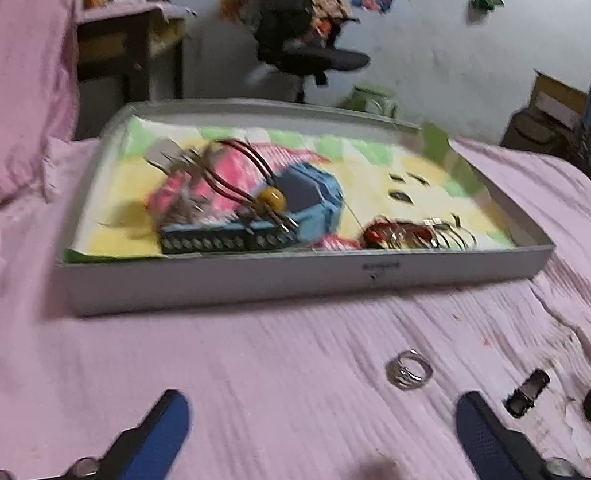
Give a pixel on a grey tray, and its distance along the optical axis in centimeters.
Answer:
(306,280), 18.0 centimeters

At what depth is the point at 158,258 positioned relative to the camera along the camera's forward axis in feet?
0.48

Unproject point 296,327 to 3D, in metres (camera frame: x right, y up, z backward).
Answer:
(0.001, -0.043, -0.172)

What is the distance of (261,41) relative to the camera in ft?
4.84

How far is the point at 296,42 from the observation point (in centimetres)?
178.9

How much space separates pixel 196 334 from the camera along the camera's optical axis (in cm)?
15.9

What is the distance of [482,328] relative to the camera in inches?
7.73

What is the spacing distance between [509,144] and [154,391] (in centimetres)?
174.9

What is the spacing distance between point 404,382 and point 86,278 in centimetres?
15.7

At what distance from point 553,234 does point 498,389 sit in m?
0.28

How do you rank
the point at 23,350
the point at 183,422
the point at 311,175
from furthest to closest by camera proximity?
the point at 311,175 > the point at 23,350 > the point at 183,422

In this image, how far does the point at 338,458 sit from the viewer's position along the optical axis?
0.11 meters

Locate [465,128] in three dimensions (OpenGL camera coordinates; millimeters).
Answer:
(1253, 890, -2372)

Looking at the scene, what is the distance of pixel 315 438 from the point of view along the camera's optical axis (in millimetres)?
121

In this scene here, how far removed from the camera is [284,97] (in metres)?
2.04

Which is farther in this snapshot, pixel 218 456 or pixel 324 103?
pixel 324 103

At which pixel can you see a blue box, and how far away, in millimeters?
(311, 196), 210 millimeters

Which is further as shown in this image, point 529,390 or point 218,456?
point 529,390

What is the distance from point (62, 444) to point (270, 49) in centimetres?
169.3

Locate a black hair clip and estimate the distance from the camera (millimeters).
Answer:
(528,391), 152 millimeters
